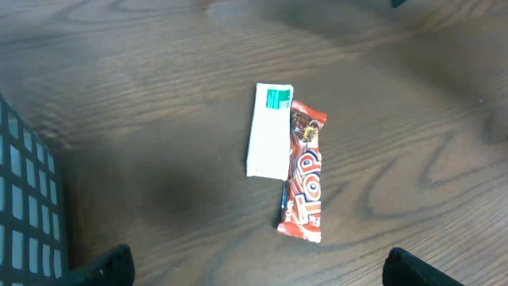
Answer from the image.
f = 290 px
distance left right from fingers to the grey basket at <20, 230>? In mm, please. Left: 174mm
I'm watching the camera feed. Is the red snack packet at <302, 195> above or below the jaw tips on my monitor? Above
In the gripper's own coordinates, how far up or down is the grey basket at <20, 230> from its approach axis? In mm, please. Down: 65mm
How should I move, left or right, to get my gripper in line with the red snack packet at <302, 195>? Right
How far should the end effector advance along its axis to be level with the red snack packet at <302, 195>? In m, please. 0.226m
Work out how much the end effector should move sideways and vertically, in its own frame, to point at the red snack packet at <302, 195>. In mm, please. Right: 52mm, then down: 120mm
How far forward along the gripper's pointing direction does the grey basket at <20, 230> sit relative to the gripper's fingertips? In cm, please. 9.3cm
